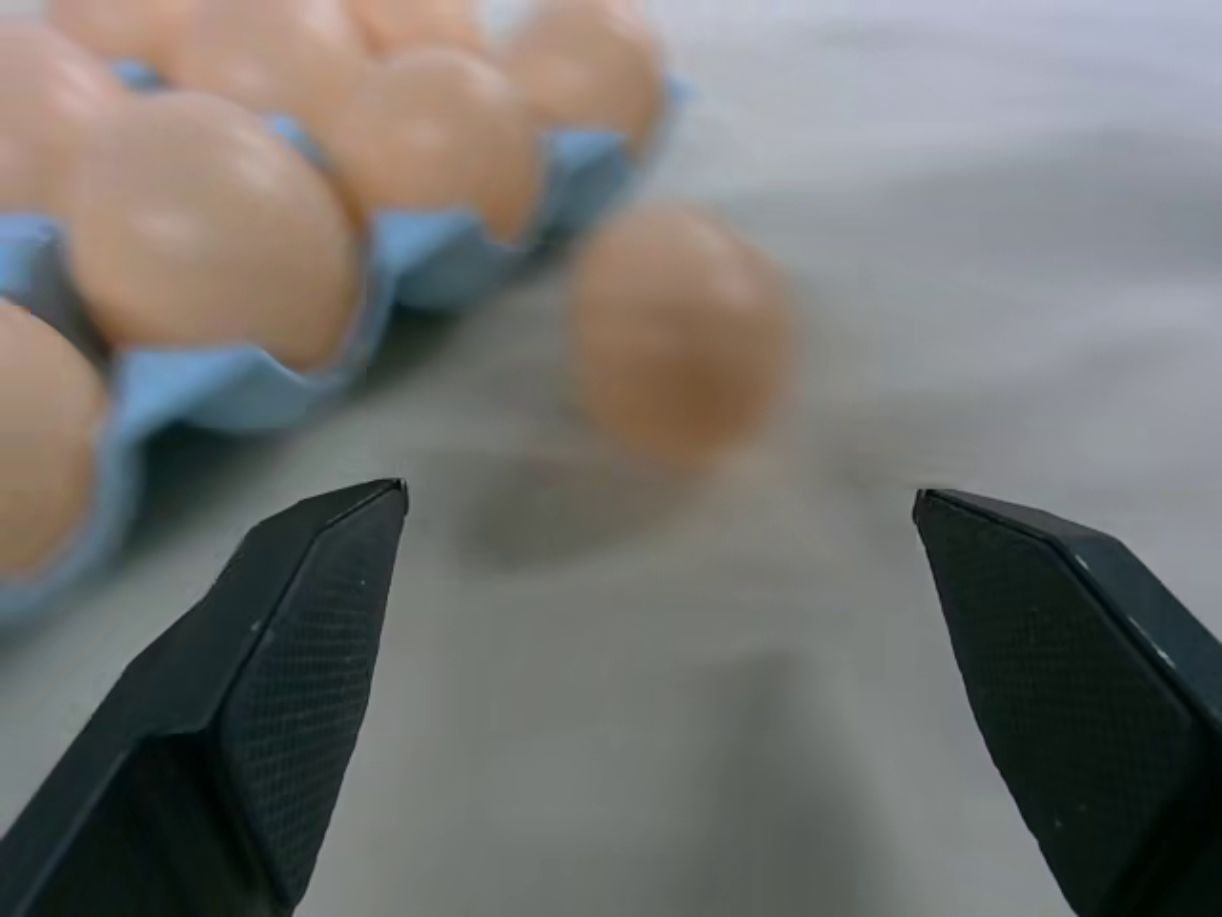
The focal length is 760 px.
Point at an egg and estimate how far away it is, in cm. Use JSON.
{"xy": [210, 237], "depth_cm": 11.3}
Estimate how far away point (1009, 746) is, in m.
0.078
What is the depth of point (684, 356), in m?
0.129
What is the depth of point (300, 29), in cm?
16.4
